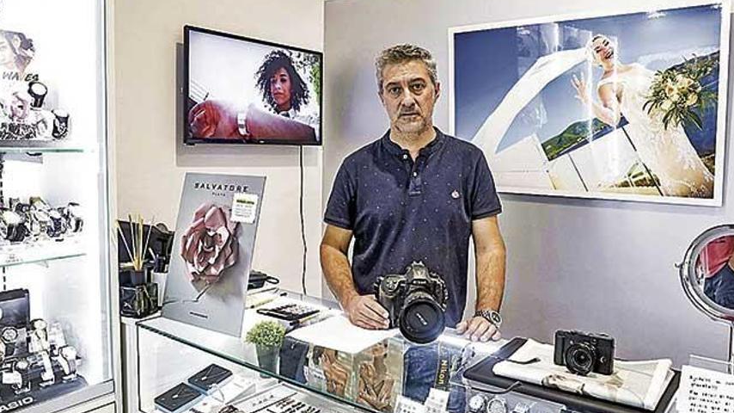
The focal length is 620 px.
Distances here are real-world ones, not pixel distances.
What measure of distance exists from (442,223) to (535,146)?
0.84 meters

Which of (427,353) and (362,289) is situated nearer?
(427,353)

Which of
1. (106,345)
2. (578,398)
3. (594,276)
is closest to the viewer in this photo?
(578,398)

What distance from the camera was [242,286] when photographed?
5.04 ft

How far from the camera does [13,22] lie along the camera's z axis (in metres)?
1.79

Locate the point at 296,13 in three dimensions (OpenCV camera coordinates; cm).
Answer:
(-36, -98, 316)

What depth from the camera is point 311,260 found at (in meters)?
3.39

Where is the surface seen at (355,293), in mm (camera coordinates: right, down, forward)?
(-35, 266, 1887)

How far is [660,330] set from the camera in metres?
2.47

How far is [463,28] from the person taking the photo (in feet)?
9.42

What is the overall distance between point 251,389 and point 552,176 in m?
1.64

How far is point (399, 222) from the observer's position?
83.2 inches

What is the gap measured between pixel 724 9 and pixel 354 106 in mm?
1734

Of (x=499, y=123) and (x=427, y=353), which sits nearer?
(x=427, y=353)

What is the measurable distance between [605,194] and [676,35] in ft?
2.16

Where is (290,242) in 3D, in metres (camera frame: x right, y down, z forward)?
(-0.40, 0.19, 3.24)

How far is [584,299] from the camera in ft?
8.77

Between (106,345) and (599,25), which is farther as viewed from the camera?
(599,25)

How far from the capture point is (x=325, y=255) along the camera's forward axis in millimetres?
2107

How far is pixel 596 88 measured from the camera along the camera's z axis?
2.52 meters

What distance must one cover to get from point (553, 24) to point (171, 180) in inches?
68.3

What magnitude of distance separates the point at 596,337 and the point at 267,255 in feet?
6.99

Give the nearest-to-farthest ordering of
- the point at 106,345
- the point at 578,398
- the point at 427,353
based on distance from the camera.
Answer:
1. the point at 578,398
2. the point at 427,353
3. the point at 106,345
